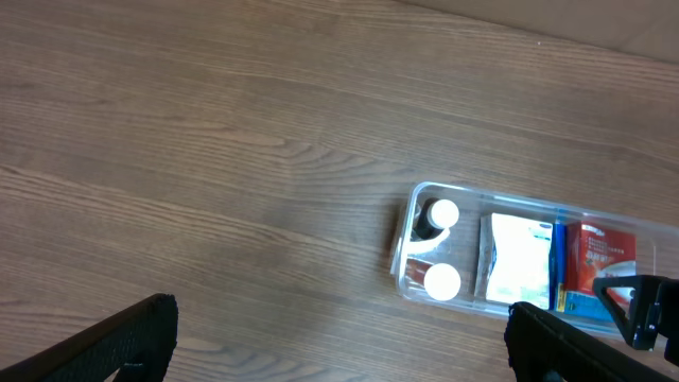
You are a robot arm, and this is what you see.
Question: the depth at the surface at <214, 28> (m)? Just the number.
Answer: 0.511

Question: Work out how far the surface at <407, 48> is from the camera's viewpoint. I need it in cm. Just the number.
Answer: 52.0

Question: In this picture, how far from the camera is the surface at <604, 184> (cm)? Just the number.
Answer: 49.9

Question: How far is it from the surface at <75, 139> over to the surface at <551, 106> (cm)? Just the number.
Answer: 68.9

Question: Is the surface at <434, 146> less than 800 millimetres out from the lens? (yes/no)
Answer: Yes

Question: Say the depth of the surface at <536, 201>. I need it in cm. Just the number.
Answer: 43.9

